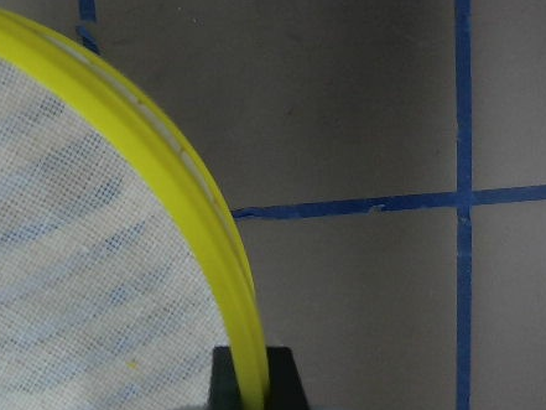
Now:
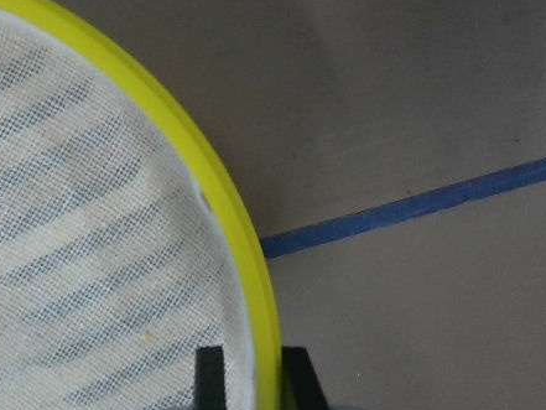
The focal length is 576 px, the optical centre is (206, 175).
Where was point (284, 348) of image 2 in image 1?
on the gripper
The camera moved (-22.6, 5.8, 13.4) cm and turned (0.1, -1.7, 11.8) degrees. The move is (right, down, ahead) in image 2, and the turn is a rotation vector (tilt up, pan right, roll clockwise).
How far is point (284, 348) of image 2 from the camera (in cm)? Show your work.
Match in image 1: it moves with the camera, so can't triangulate
Estimated depth ≈ 15.5 cm
